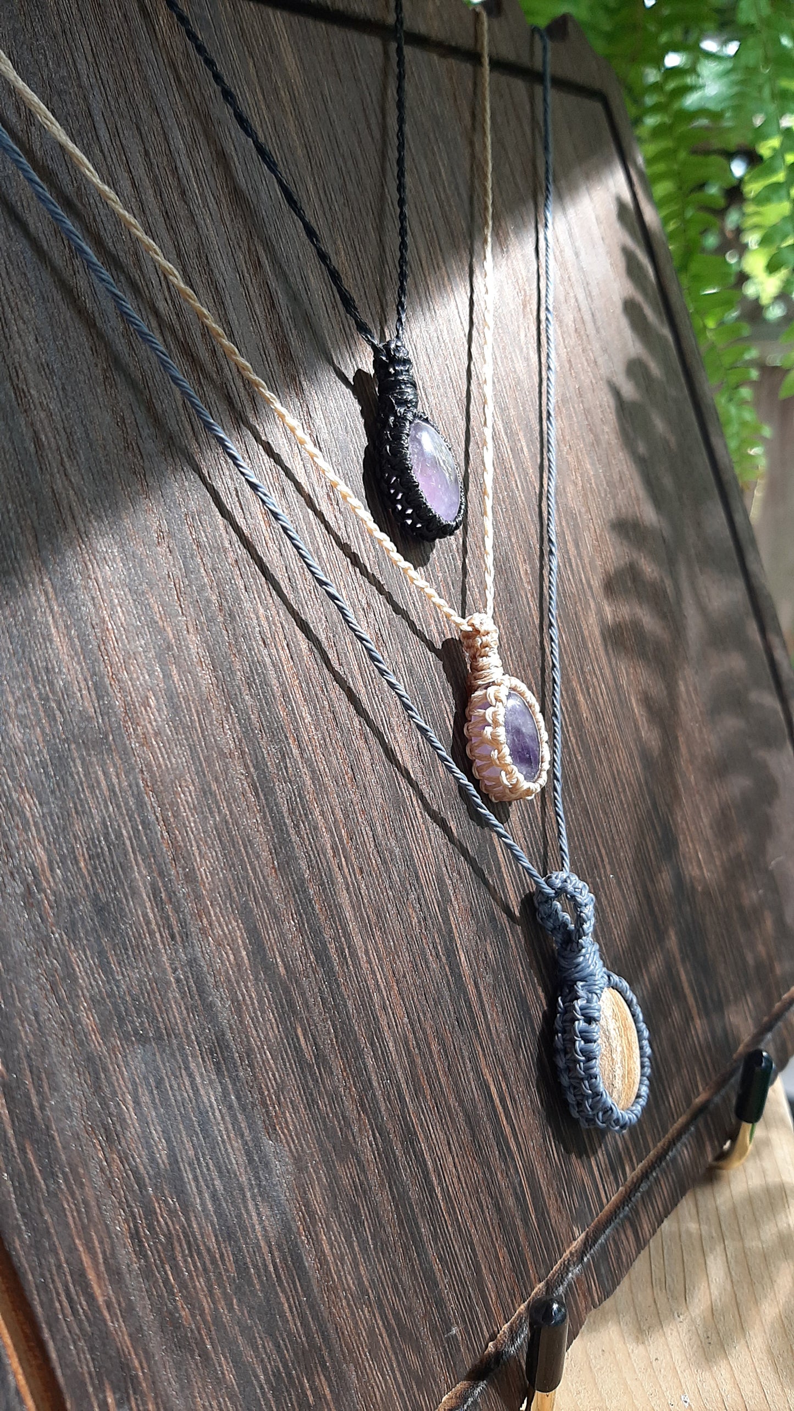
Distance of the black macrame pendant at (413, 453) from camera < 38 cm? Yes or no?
yes
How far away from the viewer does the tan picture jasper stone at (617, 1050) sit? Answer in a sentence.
Its depth is about 26.5 cm.
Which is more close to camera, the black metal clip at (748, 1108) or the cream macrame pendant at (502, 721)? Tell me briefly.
Going with the cream macrame pendant.
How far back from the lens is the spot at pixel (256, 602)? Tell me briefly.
Looks like 22.9 cm.
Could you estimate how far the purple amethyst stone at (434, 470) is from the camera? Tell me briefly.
Looks like 26.1 cm.
